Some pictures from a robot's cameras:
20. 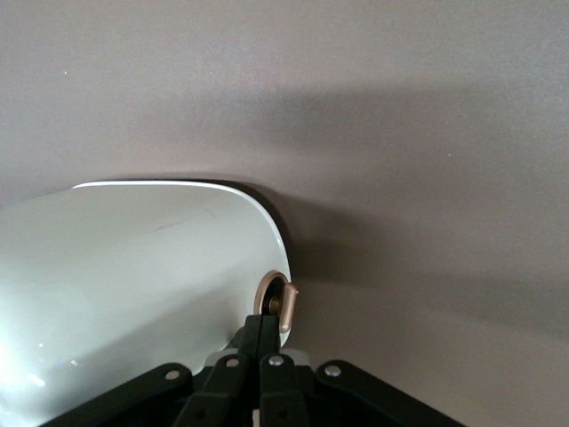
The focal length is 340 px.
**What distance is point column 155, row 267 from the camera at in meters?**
0.144

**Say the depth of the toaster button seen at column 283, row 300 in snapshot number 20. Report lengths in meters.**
0.202

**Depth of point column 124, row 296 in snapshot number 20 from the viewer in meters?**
0.128

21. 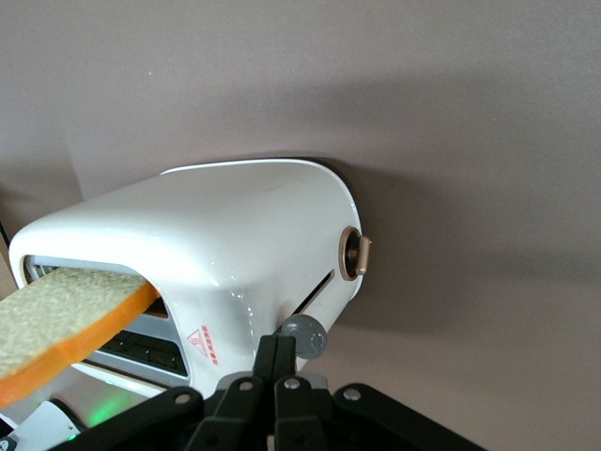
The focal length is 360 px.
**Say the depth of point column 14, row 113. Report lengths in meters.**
0.474

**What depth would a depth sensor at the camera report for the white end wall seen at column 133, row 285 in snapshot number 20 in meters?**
0.133

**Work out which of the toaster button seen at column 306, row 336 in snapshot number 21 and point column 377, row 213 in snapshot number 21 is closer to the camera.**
toaster button seen at column 306, row 336 in snapshot number 21

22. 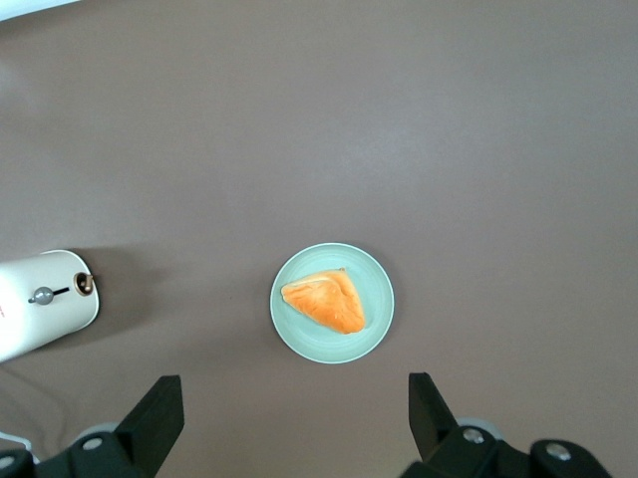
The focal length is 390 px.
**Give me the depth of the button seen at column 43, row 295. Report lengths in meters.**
0.502

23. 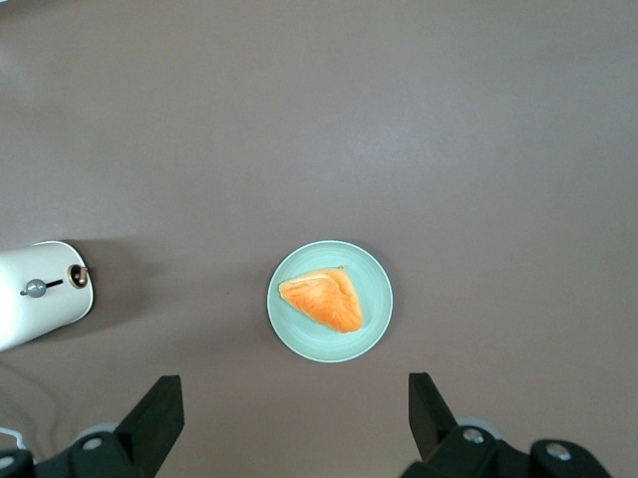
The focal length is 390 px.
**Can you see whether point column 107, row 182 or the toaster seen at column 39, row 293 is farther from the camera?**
point column 107, row 182

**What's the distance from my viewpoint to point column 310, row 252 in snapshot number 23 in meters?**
0.617

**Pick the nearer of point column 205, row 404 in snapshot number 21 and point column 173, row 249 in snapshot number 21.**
point column 205, row 404 in snapshot number 21

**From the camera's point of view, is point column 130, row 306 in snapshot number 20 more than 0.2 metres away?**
no

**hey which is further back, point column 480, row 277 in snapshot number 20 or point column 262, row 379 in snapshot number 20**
point column 480, row 277 in snapshot number 20

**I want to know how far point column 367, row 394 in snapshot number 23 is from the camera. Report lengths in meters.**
0.647

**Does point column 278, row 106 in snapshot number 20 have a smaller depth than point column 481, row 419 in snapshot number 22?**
yes

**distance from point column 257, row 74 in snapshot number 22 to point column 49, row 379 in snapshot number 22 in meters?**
0.630

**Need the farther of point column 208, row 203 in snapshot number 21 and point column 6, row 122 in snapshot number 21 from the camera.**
point column 6, row 122 in snapshot number 21

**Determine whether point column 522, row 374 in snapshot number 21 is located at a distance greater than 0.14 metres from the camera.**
yes

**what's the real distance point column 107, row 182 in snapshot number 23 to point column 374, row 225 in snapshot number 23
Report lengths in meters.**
0.436

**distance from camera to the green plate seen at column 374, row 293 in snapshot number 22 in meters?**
0.627

